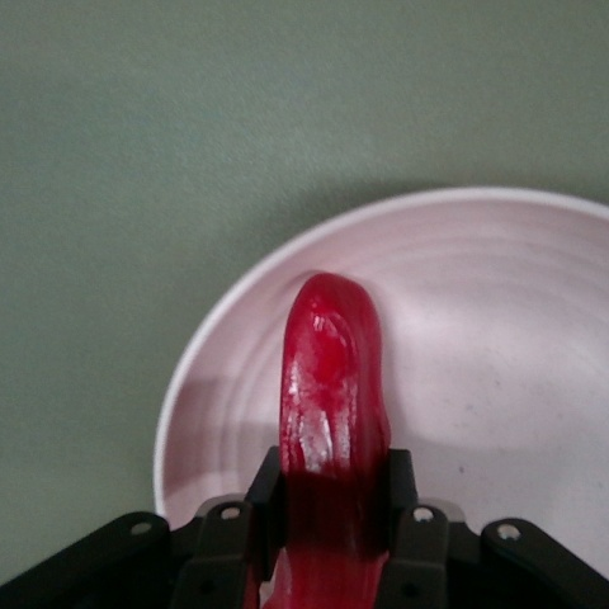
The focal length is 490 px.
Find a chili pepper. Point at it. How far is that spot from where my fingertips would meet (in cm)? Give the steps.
Where the fingertips would meet: pixel (338, 495), depth ≈ 16.4 cm
Chili pepper: pixel (330, 393), depth ≈ 13.0 cm
Forward = object depth − fingertip depth = 13.0 − 16.4 = -3.4 cm
Right of the fingertips ≈ 0.0 cm
Down from the fingertips ≈ -4.0 cm
Distance = √(forward² + right² + down²) = √((-3.4)² + 0.0² + (-4.0)²) = 5.2 cm
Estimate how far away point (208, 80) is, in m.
0.157
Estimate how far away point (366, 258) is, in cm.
14.4
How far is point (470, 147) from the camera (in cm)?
15.1
